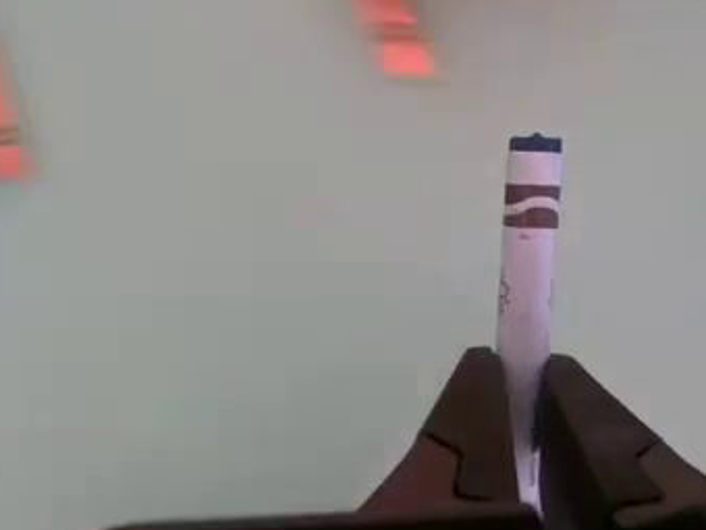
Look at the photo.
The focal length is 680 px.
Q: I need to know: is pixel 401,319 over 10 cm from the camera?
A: yes
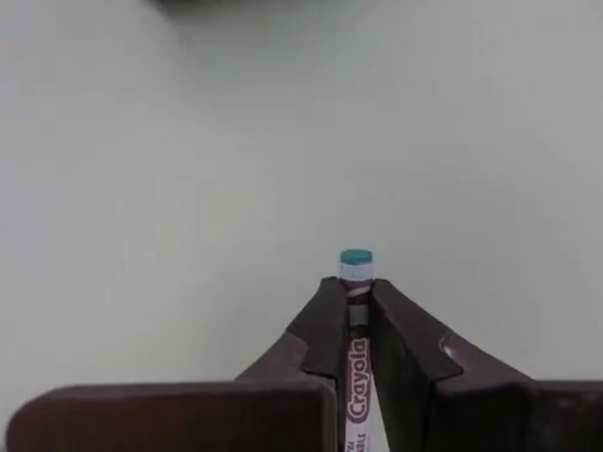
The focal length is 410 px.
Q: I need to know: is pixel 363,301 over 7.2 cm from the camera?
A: yes
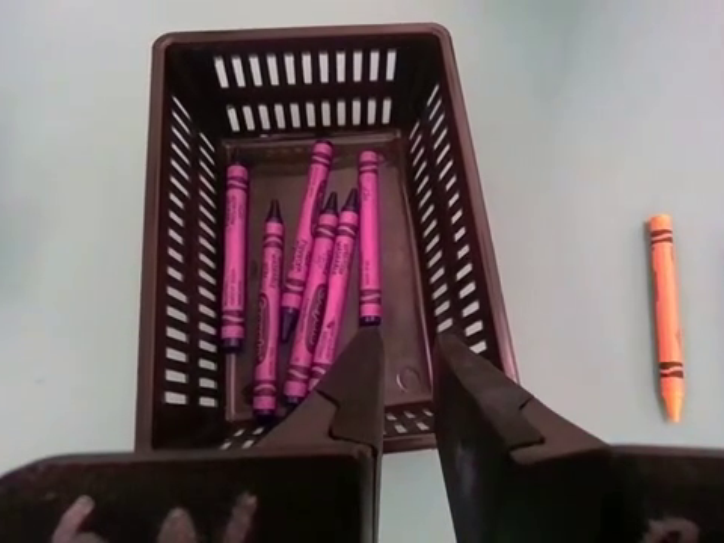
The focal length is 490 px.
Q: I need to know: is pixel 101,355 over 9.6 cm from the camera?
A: yes
